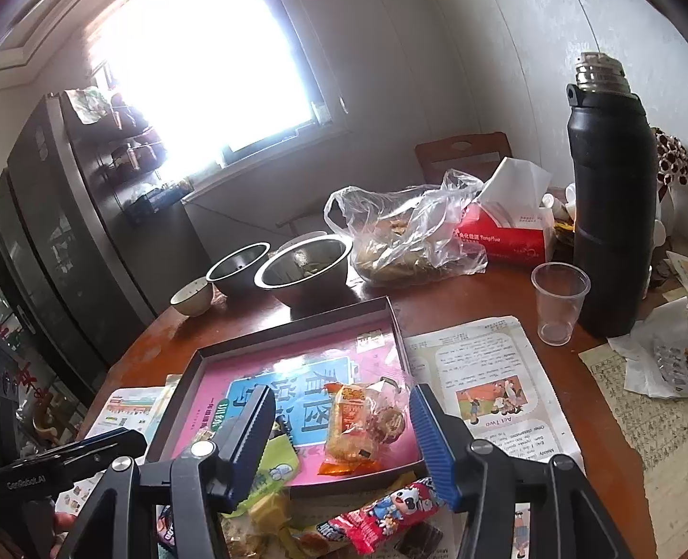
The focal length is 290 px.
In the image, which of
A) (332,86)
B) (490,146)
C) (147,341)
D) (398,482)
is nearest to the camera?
(398,482)

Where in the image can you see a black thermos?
(611, 205)

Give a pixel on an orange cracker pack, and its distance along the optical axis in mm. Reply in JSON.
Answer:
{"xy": [350, 424], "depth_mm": 221}

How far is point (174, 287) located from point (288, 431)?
3.705 feet

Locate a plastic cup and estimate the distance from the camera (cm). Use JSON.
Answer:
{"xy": [560, 300], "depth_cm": 22.0}

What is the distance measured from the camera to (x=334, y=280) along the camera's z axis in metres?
0.453

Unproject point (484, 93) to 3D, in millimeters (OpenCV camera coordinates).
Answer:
(603, -837, 986)

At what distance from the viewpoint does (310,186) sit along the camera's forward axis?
4.438ft

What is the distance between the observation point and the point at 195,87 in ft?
3.766

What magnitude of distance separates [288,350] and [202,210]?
1.275 m

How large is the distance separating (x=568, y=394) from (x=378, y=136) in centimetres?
129.8

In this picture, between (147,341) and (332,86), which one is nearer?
(147,341)

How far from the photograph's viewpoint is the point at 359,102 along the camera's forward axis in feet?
3.816

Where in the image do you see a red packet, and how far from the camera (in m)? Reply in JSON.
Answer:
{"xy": [381, 512], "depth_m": 0.137}

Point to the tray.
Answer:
[392, 325]

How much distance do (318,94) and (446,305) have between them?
1.255m

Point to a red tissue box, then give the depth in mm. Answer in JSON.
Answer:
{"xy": [510, 230], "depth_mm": 381}

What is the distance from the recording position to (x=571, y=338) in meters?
0.253

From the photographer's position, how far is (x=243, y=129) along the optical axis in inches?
51.58

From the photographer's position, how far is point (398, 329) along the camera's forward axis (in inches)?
12.07

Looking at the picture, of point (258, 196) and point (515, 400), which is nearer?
point (515, 400)

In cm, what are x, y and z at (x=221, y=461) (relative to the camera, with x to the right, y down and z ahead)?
(-3.5, 5.0, 6.6)

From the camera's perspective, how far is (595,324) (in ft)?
0.765
